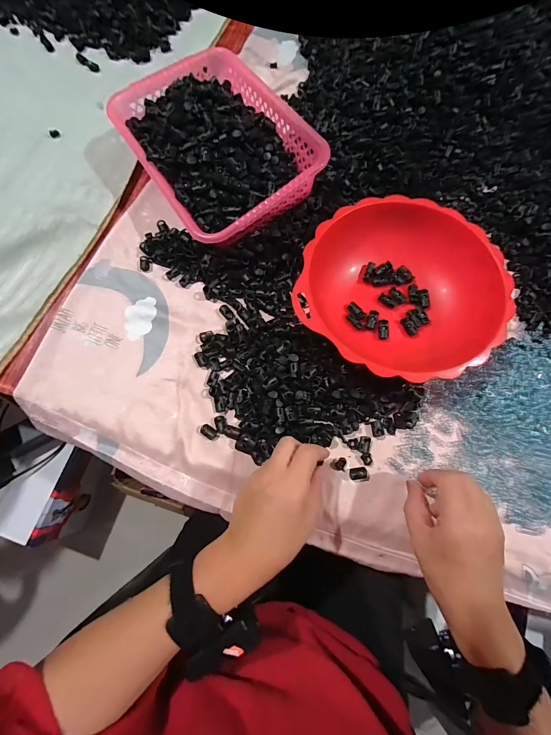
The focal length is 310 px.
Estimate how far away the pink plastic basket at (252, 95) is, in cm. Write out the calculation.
Edge pixels: (172, 63), (278, 214)
Actual span ≈ 27.2 cm
Apparent span = √((278 - 172)² + (214 - 63)²) = 184 px
Depth = focal length × actual span / apparent span = 310 × 27.2 / 184 = 45.8 cm
